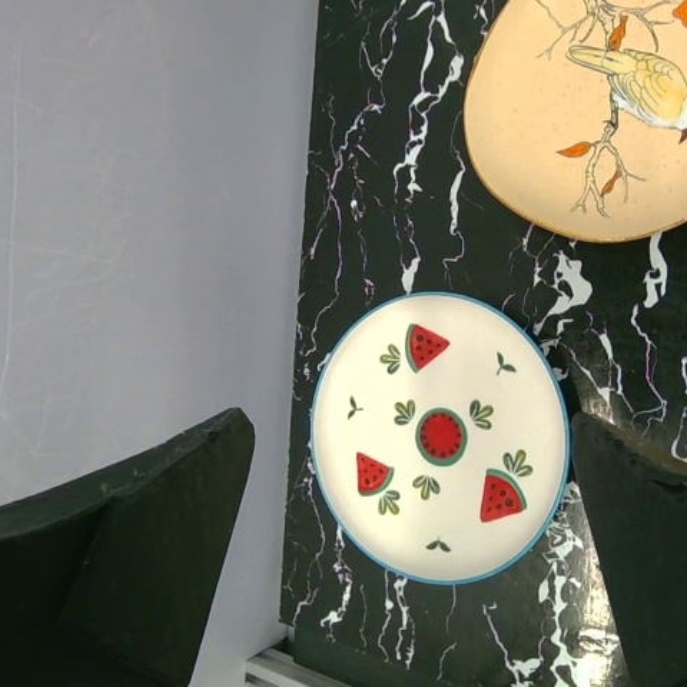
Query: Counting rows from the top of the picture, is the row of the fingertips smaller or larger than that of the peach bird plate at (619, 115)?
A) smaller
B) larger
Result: B
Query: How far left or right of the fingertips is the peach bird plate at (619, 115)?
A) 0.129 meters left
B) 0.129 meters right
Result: B
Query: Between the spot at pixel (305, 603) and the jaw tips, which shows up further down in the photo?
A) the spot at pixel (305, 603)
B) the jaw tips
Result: A
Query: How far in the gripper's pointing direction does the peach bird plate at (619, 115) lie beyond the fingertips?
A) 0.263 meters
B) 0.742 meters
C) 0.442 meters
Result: A
